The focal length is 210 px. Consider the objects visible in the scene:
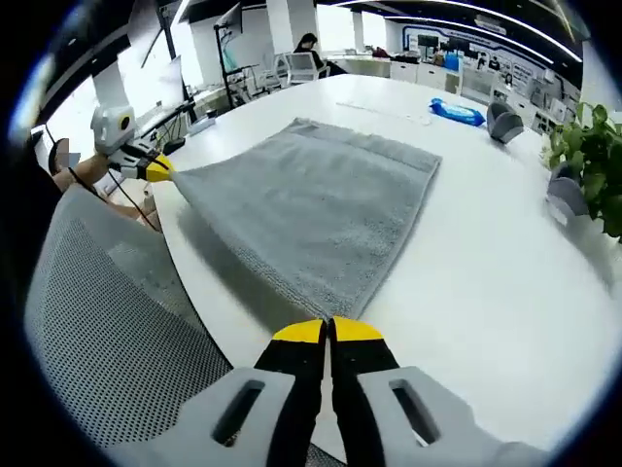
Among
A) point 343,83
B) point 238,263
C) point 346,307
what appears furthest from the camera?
point 343,83

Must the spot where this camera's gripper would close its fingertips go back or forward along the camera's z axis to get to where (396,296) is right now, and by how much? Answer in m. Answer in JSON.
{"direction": "forward", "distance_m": 0.049}

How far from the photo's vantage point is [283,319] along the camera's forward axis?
0.175 meters

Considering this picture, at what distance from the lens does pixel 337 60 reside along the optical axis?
2581 mm

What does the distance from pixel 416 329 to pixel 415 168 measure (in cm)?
23.6

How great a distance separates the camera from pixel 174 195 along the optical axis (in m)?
0.344

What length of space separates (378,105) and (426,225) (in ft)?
1.541

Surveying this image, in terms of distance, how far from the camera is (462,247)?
197 mm

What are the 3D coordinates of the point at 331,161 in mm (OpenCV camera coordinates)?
(15, -101, 309)

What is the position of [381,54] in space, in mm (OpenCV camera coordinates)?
(1040, -3016, 2547)

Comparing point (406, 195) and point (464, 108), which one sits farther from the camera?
point (464, 108)

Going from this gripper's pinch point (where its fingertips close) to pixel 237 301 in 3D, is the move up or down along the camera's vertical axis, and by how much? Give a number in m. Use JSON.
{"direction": "down", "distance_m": 0.022}

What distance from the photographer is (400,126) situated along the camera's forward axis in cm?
40.8

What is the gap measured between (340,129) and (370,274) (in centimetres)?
31.5

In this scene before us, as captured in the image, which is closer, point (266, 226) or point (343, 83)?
point (266, 226)

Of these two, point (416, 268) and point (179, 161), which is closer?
point (416, 268)

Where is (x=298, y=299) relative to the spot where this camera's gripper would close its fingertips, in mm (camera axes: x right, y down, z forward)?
(-27, -6, 6)

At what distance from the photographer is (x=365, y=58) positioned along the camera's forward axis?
7.902ft

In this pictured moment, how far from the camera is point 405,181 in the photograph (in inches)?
10.46

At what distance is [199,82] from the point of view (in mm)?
2944

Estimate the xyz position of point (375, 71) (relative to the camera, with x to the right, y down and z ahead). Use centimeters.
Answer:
(84.6, -245.9, 248.7)

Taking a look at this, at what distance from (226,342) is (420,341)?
7.09 inches

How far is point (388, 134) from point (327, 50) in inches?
215.77

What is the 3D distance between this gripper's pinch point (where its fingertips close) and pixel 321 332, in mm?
37

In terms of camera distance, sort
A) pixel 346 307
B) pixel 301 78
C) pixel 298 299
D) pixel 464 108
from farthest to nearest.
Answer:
1. pixel 301 78
2. pixel 464 108
3. pixel 346 307
4. pixel 298 299

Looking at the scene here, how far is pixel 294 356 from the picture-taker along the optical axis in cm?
6.9

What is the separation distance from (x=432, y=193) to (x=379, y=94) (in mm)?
562
